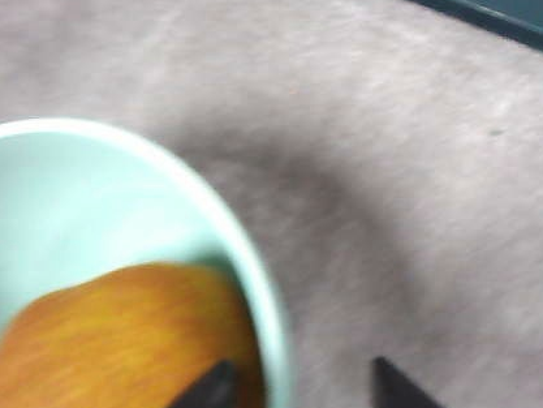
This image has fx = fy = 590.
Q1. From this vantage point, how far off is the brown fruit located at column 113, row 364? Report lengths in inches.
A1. From the lens, the brown fruit located at column 113, row 364 is about 5.0 inches away.

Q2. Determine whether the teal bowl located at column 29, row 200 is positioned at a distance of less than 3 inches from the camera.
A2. No

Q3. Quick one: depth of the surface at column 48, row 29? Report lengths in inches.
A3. The distance between the lens and the surface at column 48, row 29 is 8.3 inches.

